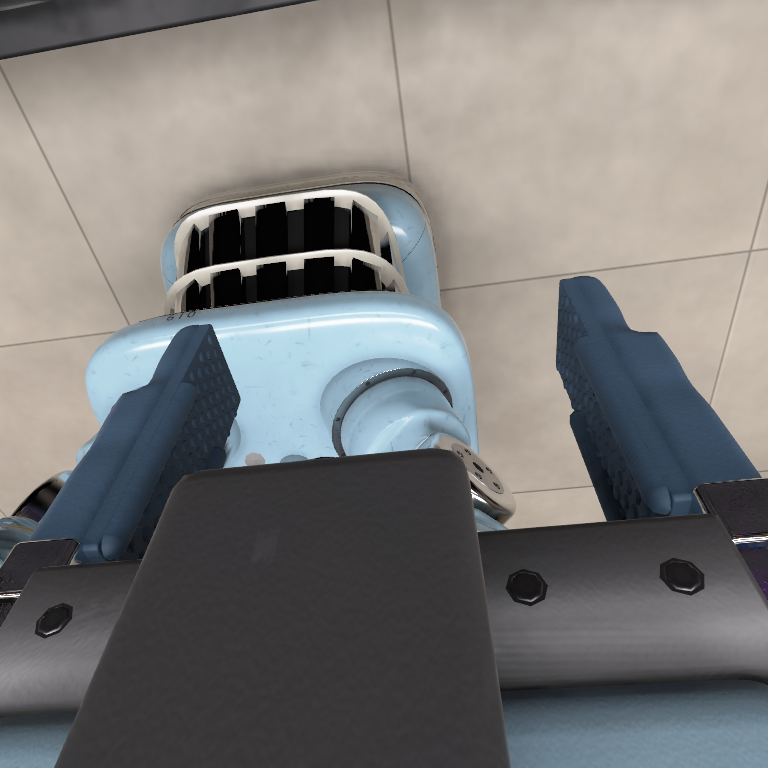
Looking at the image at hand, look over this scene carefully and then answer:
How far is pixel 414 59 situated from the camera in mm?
832

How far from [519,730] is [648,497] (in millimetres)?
48

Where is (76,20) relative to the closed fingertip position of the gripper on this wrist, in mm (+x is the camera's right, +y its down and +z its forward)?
(-123, -133, 61)

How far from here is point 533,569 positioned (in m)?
0.07

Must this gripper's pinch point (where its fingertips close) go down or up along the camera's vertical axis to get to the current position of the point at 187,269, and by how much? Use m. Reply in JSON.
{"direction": "up", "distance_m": 0.154}

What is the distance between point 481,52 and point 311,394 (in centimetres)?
57.5

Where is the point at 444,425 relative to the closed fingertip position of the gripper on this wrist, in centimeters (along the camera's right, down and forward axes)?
(6.6, 5.7, 45.3)

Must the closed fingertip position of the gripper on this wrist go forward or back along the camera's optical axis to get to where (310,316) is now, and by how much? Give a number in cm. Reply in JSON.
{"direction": "forward", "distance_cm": 48.7}

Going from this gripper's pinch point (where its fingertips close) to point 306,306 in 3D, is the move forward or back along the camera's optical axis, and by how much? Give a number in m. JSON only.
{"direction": "forward", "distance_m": 0.494}

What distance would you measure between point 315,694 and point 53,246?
119.2 cm

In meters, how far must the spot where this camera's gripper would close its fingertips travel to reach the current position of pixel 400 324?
0.49

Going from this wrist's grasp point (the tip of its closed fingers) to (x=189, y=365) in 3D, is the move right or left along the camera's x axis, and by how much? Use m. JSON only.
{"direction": "left", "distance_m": 0.050}

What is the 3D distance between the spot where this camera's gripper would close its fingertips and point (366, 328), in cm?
49.2

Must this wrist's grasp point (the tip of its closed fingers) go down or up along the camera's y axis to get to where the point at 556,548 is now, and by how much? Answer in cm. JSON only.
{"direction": "down", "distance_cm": 3.2}

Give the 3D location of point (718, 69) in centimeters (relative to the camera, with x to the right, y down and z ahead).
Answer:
(50.5, -47.5, 83.3)

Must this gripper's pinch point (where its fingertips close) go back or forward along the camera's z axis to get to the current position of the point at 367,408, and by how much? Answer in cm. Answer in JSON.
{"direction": "forward", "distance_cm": 46.5}

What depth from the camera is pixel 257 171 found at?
936 millimetres

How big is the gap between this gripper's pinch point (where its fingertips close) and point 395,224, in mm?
704

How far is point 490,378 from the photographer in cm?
119.2

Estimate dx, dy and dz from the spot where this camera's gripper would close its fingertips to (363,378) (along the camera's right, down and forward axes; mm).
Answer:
(-25, 5, 485)
